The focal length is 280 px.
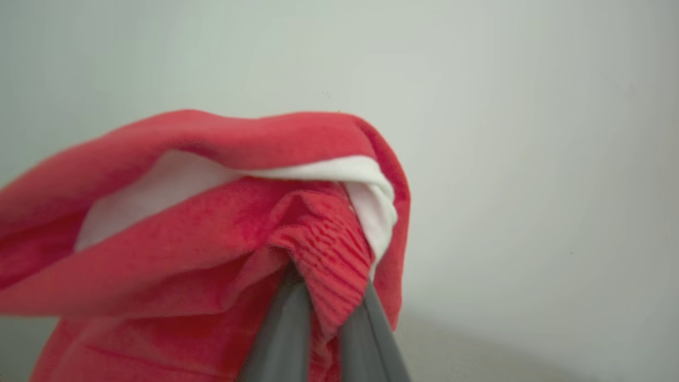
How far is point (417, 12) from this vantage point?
44.0 cm

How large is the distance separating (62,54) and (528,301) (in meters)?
0.990

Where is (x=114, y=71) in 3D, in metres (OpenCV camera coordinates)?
(-0.414, -0.220, 0.497)

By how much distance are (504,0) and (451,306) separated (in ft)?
1.673

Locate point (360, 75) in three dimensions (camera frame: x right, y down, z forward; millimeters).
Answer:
(33, -191, 473)

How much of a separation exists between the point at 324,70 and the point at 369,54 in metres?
0.077

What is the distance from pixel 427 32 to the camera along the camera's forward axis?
0.447 m

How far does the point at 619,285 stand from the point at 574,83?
38.6 cm

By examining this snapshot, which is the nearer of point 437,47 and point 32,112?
point 437,47

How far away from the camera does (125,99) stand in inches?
20.12

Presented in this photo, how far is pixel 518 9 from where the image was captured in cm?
42.6

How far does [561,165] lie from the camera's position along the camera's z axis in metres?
0.488

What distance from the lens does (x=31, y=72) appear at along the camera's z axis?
0.506m

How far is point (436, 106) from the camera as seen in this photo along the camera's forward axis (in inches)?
18.83

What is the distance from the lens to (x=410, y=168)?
51.0 cm

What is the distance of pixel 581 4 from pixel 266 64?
0.494 m

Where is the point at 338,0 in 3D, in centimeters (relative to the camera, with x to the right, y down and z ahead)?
(-0.2, -29.6, 44.4)

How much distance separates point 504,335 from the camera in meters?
0.508

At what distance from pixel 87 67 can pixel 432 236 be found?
72.7 centimetres
